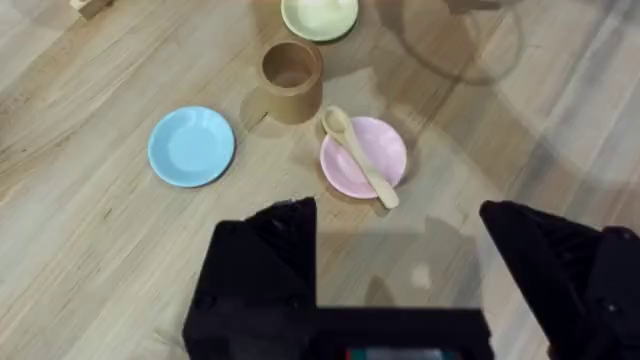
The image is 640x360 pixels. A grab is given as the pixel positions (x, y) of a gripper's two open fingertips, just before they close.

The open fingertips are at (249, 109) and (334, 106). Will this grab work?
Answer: Yes

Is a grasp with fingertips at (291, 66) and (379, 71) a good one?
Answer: No

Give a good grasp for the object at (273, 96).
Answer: [[248, 88], [333, 79]]

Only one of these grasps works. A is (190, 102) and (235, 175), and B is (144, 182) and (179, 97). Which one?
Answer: A

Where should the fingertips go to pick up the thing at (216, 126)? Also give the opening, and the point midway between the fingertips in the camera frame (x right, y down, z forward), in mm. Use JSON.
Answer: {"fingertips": [[155, 180], [230, 118]], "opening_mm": 90, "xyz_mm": [-116, -33, 344]}

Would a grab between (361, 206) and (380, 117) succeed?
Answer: Yes

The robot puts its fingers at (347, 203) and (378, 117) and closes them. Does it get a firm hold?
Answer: Yes

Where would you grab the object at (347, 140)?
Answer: [[348, 203], [370, 115]]

